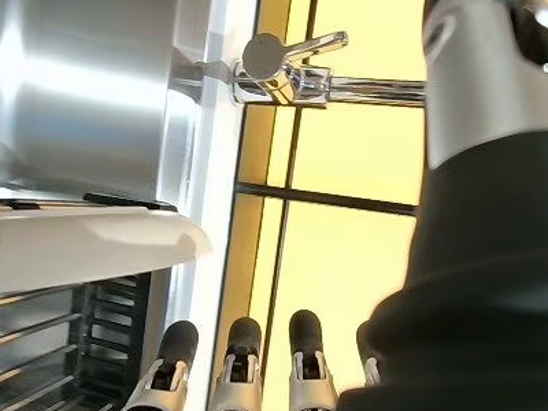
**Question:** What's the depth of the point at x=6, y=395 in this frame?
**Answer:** 0.366 m

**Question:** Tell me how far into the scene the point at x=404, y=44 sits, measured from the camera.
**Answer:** 0.528 m

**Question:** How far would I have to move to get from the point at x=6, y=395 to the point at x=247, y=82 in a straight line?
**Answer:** 0.361 m

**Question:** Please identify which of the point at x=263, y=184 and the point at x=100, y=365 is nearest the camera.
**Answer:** the point at x=100, y=365

